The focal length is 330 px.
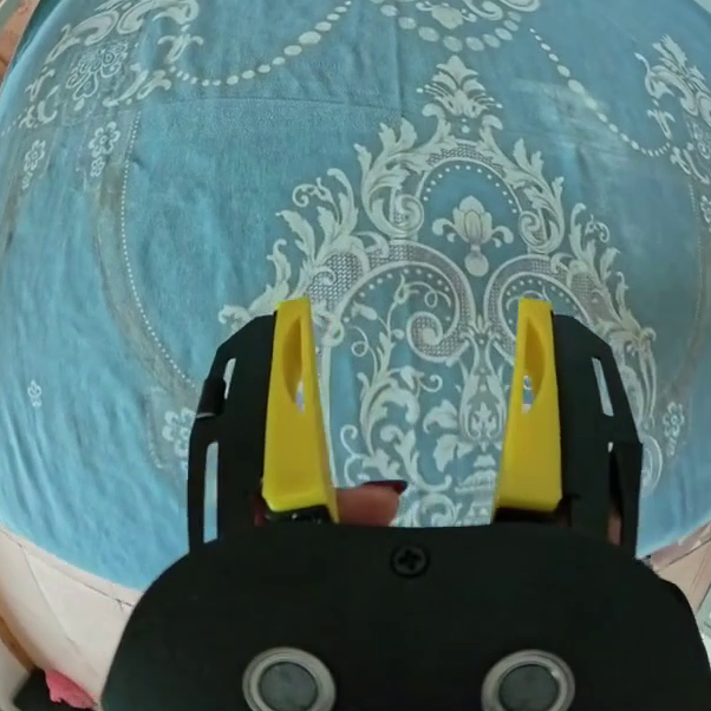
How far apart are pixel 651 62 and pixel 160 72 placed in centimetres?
82.8

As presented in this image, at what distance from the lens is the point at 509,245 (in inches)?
12.72

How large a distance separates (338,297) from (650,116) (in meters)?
0.579

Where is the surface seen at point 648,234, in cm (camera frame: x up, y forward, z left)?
(15.9, 31.5, -40.4)

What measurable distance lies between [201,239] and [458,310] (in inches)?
11.23

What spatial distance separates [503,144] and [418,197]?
5.27 inches

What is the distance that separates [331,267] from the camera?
1.068ft

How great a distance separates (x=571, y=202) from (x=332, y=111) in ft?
1.016

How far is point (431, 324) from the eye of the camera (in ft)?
1.084

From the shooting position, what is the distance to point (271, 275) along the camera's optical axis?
326 mm

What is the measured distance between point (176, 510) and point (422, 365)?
0.326 metres

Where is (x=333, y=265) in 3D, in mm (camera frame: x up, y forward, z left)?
(90, 325, 23)

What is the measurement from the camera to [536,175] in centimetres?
31.4

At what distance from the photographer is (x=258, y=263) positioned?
32.5cm

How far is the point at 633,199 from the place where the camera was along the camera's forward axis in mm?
311

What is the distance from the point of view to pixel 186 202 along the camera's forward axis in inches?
12.51

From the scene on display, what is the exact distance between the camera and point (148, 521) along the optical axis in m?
0.339

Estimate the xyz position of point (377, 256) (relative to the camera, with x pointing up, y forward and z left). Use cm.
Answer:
(10.0, 32.5, -2.1)
